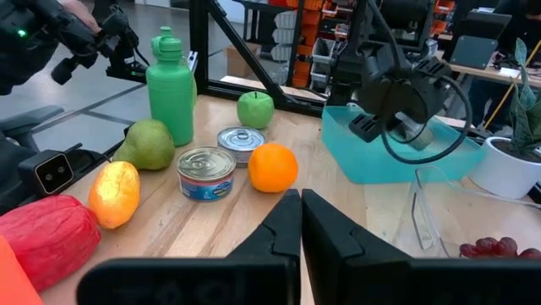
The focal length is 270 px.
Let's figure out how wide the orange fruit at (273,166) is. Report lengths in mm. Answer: 73 mm
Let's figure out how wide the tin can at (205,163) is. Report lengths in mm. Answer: 72 mm
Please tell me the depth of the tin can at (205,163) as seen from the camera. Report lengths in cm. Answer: 39.6 cm
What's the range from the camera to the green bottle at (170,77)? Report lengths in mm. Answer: 435 mm
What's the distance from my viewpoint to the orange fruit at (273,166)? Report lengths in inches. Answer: 15.3 in
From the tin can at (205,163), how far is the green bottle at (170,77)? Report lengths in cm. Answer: 15.6 cm
